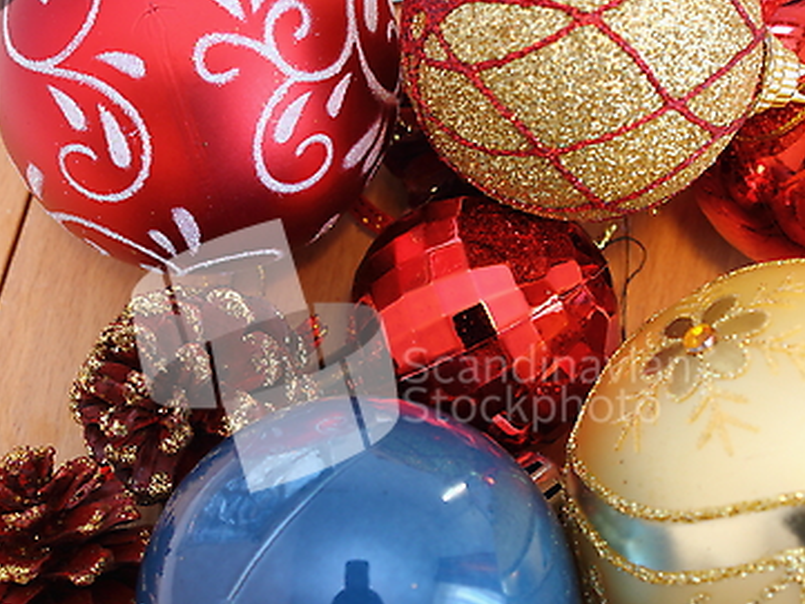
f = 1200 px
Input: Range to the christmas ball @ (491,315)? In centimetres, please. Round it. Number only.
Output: 19
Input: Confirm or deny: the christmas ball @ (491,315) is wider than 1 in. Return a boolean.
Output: true
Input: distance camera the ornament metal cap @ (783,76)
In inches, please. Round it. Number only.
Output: 7
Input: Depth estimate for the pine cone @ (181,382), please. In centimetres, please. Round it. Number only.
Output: 19
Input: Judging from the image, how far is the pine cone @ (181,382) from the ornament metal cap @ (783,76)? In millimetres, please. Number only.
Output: 104
